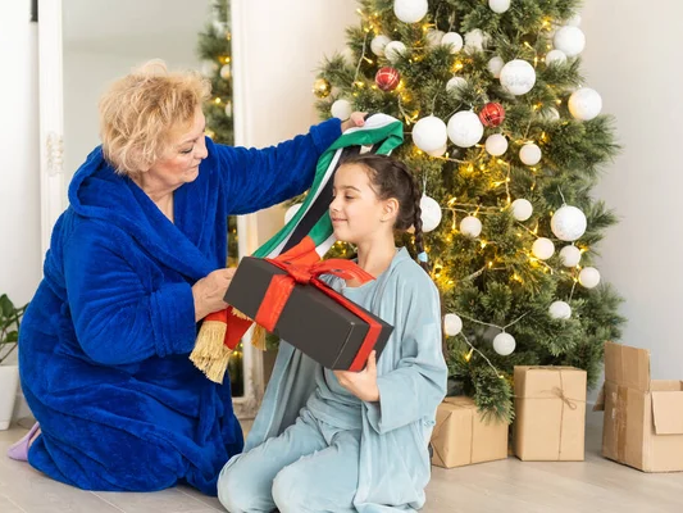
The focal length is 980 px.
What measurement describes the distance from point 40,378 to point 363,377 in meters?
0.95

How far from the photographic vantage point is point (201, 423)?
2.54m

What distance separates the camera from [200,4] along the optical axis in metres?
3.58

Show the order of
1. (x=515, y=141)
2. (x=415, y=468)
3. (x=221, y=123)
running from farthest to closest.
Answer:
1. (x=221, y=123)
2. (x=515, y=141)
3. (x=415, y=468)

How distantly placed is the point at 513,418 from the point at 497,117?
91 cm

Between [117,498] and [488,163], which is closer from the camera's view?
[117,498]

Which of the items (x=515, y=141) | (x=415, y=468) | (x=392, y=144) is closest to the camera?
(x=415, y=468)

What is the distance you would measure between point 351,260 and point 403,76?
95 centimetres

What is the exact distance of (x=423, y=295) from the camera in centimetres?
221

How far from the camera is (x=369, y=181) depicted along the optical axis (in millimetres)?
2323

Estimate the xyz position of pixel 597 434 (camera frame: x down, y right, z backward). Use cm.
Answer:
(59, 85, -326)

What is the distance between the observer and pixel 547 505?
7.83 feet

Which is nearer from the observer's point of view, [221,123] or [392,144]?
[392,144]

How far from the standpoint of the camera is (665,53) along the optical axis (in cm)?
339

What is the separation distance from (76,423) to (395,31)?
1.59m

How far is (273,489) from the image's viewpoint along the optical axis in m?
2.15

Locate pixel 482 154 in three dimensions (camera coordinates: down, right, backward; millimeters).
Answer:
(-320, 443, -3085)

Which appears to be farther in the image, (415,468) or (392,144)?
(392,144)

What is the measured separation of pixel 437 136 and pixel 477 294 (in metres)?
0.53

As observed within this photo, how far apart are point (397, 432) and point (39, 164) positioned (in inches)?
74.7

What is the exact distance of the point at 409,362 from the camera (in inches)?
85.1

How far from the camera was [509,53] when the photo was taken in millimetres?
3025

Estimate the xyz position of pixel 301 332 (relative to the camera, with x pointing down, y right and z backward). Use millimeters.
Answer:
(158, -83, -2035)
